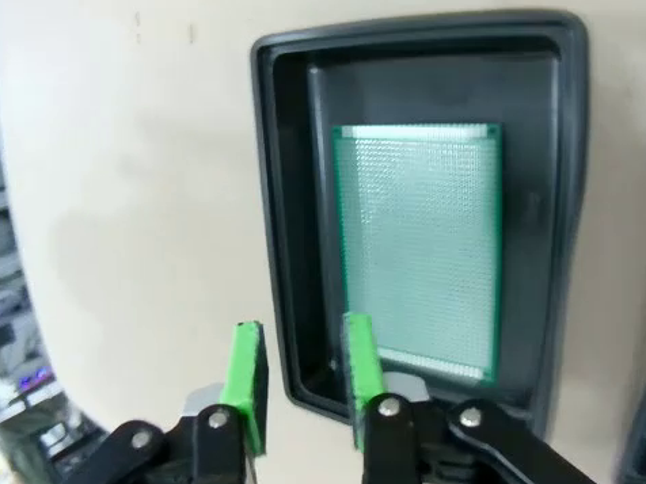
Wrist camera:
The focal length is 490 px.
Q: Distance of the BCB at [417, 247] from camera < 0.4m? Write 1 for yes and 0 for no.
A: 1
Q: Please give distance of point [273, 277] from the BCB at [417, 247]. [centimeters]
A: 7.0cm
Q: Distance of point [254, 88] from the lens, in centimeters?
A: 20.6cm
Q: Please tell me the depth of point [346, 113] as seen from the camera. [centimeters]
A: 22.0cm
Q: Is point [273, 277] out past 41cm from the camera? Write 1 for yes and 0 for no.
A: 0
